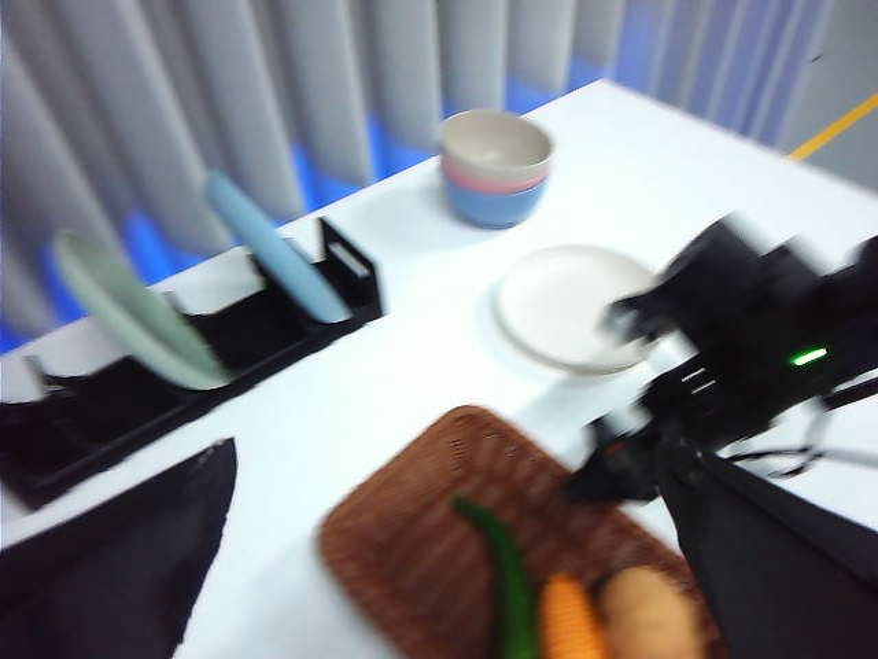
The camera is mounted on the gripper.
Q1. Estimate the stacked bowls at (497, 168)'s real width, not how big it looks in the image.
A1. 14.0 centimetres

